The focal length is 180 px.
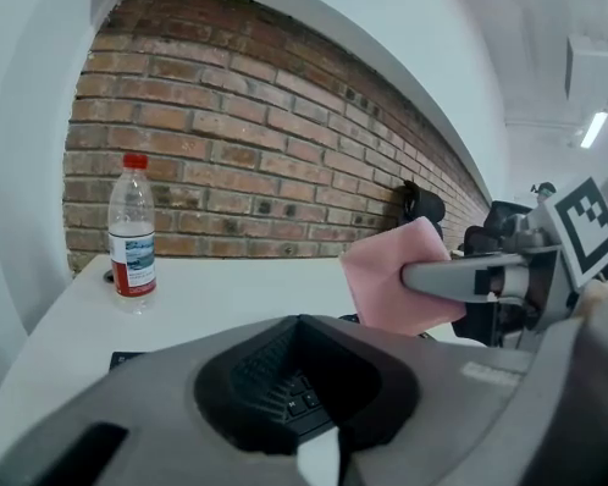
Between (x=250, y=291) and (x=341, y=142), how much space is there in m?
0.51

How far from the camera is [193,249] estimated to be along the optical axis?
0.42 m

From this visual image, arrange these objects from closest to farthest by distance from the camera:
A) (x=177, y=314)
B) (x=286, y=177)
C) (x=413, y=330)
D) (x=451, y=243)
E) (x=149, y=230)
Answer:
(x=413, y=330) < (x=149, y=230) < (x=177, y=314) < (x=286, y=177) < (x=451, y=243)

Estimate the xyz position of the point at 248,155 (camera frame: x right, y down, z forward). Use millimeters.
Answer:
(-136, -215, 411)

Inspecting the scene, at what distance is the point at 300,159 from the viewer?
484mm

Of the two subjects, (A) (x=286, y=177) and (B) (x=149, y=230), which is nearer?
(B) (x=149, y=230)

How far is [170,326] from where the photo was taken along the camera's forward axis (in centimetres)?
21.9

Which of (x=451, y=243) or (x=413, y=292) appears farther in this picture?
(x=451, y=243)

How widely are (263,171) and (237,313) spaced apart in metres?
0.34

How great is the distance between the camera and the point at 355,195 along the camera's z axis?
0.63m

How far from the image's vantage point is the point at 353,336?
8.2 centimetres

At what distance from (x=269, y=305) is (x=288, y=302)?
42 millimetres

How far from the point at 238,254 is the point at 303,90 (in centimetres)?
49.4

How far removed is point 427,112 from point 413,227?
82.9 cm

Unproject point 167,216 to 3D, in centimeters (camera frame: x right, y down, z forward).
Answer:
(-31.5, -5.7, 36.2)

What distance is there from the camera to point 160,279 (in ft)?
1.01

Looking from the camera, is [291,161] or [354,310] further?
[291,161]

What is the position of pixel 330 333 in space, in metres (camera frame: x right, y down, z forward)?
(0.013, 0.045, 0.087)

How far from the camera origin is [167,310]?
244 millimetres

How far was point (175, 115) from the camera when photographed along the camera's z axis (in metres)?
0.29

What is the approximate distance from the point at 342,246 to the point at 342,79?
570 millimetres

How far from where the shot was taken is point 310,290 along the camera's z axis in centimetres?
42.1

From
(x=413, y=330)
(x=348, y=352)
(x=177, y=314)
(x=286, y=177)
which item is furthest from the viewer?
(x=286, y=177)
